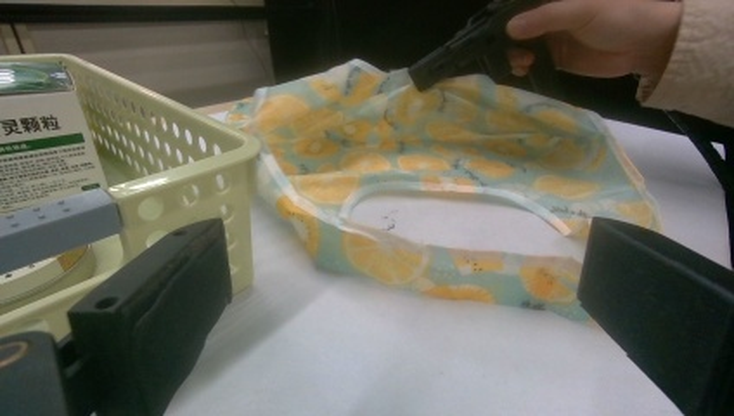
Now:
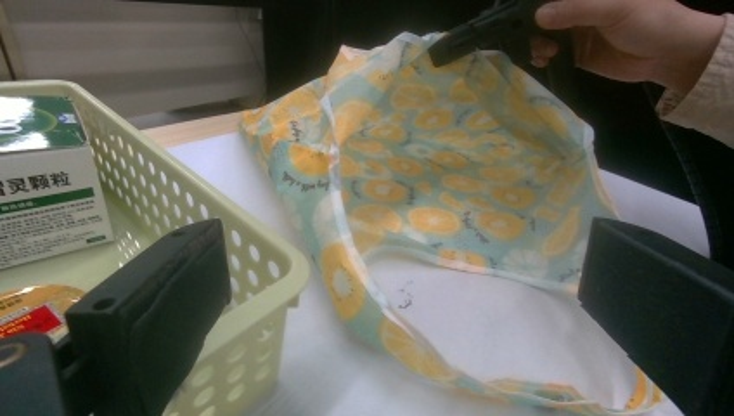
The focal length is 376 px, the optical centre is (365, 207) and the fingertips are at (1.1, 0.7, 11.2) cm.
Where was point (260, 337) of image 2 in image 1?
[225, 218]
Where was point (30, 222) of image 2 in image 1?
[26, 165]
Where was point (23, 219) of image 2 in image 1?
[19, 161]
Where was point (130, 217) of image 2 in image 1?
[124, 170]
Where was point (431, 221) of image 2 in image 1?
[421, 165]
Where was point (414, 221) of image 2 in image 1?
[403, 165]
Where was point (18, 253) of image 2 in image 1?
[17, 197]
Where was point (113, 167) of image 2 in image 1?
[106, 124]
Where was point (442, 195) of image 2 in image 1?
[433, 146]
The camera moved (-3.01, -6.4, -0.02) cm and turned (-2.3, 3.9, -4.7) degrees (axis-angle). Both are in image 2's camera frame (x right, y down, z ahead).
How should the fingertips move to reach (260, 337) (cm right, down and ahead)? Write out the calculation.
Match in image 1: (225, 218)
Lens distortion: small
Without the rotation = (225, 218) rotated by (2.3, -3.9, 4.7) degrees = (195, 190)
Parallax in y = 190 - 337 = -147 px
Pixels from centre = 190 - 207 = -17 px
Depth = (focal length * move down - pixels from centre * move ahead) / parallax = (376 * (-6.4) - (-17) * (-0.02)) / (-147) = (-2406.4 - 0.34) / (-147) = -2406.74 / (-147) = 16.4 cm
Right of the camera = (x - centre x) * depth / focal length = (260 - 365) * 16.4 / 376 = -4.6 cm
Down from the camera = (y - centre y) * depth / focal length = (337 - 207) * 16.4 / 376 = 5.7 cm
From the fingertips = (right, down, depth) - fingertips = (-4.6, 5.7, 16.4) - (1.1, 0.7, 11.2) = (-5.7, 5.0, 5.2) cm
Is that point where the fingertips would close? no
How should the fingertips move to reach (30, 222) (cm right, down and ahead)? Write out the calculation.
Match in image 1: (26, 165)
Lens distortion: small
Without the rotation = (26, 165) rotated by (2.3, -3.9, 4.7) degrees = (-20, 115)
Parallax in y = 115 - 222 = -107 px
Pixels from centre = 115 - 207 = -92 px
Depth = (focal length * move down - pixels from centre * move ahead) / parallax = (376 * (-6.4) - (-92) * (-0.02)) / (-107) = (-2406.4 - 1.84) / (-107) = -2408.24 / (-107) = 22.5 cm
Right of the camera ≈ -20.3 cm
Down from the camera ≈ 0.9 cm
From the fingertips = (right, down, depth) - fingertips = (-20.3, 0.9, 22.5) - (1.1, 0.7, 11.2) = (-21.4, 0.2, 11.3) cm
Is that point where the fingertips would close? no
